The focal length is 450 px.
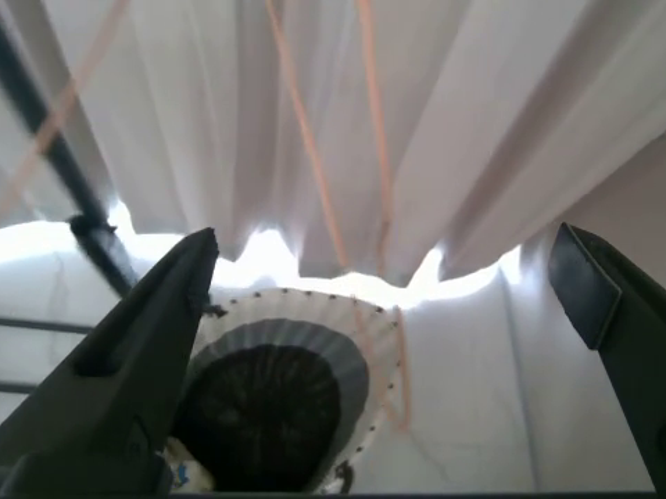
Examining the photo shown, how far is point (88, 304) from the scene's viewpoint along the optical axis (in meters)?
1.12

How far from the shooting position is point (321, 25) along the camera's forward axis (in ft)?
2.04

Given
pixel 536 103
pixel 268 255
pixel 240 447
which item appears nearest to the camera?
pixel 536 103

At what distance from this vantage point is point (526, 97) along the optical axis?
70.7cm

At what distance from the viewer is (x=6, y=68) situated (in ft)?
0.91

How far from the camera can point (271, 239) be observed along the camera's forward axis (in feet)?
3.86

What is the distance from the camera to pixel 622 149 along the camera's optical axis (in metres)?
0.86

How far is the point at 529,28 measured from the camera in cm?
60.4

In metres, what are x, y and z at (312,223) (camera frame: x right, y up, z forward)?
(-0.047, 0.059, 1.027)

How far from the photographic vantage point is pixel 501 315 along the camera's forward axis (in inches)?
52.34

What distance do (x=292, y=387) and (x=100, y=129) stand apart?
0.68 meters

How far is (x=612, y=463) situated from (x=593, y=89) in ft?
2.52

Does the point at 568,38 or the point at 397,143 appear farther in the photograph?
the point at 397,143

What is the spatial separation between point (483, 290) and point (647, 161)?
557 mm

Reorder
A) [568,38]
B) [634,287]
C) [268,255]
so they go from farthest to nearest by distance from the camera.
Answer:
[268,255] > [568,38] > [634,287]

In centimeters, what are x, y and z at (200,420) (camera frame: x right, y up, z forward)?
(-28.7, -37.0, 97.8)

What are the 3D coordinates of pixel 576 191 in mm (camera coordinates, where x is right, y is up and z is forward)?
(533, 127, 963)

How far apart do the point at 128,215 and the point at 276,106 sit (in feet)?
1.73

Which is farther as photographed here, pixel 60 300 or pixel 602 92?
pixel 60 300

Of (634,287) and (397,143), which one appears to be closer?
(634,287)

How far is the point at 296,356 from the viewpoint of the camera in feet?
3.43

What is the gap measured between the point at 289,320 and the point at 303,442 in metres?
0.32

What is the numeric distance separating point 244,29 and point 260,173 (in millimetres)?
333
